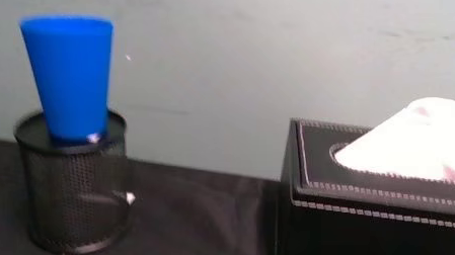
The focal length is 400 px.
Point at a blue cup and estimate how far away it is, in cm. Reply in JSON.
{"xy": [67, 46], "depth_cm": 26.3}
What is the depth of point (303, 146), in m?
0.34
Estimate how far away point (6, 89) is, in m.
0.78
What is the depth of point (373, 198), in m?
0.27
